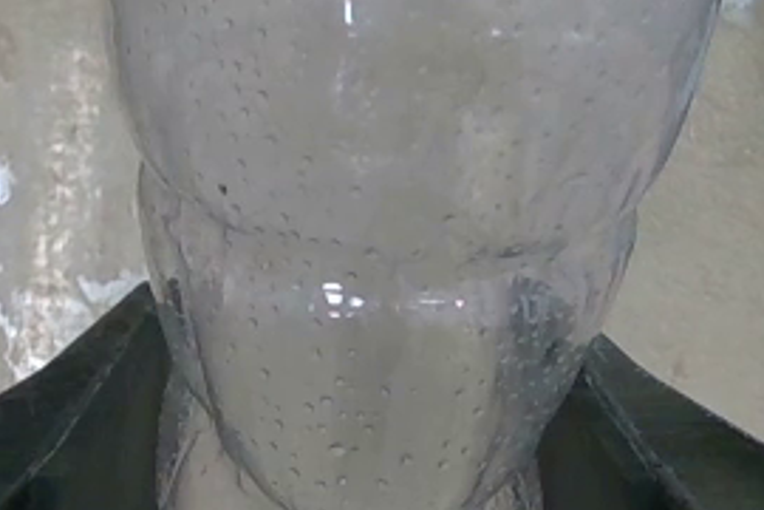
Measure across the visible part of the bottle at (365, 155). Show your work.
Actual size ~ 4.3 cm
Edge pixels: (142, 155), (666, 155)
Size in the image = 666 - 142 = 524 px
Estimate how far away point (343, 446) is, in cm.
9.0
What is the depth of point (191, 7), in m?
0.083
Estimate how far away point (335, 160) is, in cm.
8.3
